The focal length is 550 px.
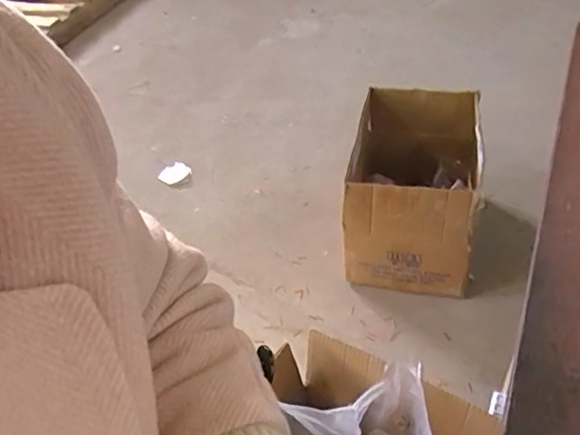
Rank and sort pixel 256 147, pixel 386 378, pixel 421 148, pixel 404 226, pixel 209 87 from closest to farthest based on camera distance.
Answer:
pixel 386 378 < pixel 404 226 < pixel 421 148 < pixel 256 147 < pixel 209 87

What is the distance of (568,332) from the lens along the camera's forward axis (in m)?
0.369

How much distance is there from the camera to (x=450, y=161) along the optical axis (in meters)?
1.166

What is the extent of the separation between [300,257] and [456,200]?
45.1 centimetres

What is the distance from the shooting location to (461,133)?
4.412 feet

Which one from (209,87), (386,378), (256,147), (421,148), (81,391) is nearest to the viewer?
(81,391)

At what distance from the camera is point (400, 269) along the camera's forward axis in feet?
4.004

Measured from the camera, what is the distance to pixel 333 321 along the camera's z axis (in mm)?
1277

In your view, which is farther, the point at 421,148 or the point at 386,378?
the point at 421,148

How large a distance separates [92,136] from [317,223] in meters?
1.244

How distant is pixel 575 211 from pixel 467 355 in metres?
0.803

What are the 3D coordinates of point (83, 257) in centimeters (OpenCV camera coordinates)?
(-9.0, 1.8, 24.3)

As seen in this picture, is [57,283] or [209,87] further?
[209,87]

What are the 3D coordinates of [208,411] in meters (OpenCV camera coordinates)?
(-0.045, 0.105, 0.303)

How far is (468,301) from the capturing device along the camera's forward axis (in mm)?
1255

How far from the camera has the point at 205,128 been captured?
74.13 inches

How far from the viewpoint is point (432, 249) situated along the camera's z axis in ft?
3.758

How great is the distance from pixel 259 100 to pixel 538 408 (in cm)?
170.3

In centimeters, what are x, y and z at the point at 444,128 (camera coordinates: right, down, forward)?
(38.1, -21.8, 136.0)

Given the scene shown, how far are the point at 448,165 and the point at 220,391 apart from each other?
3.146 feet

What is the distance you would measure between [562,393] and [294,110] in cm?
159.6

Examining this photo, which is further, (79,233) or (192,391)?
(192,391)

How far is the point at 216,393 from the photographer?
31.3 cm
